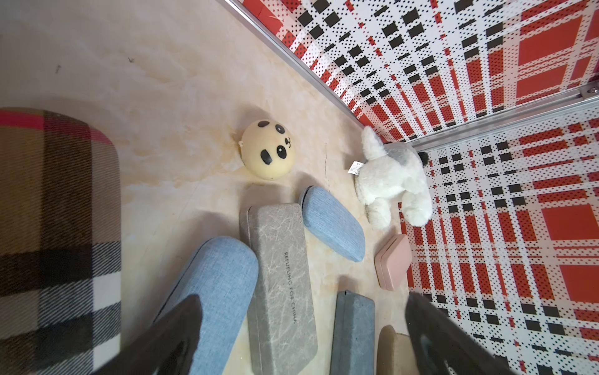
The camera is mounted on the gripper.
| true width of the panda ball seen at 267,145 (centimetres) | 6.1 |
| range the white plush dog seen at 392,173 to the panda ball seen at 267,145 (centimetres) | 25.4 |
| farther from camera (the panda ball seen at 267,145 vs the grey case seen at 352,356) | grey case |
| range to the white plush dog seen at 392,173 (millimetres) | 382 |
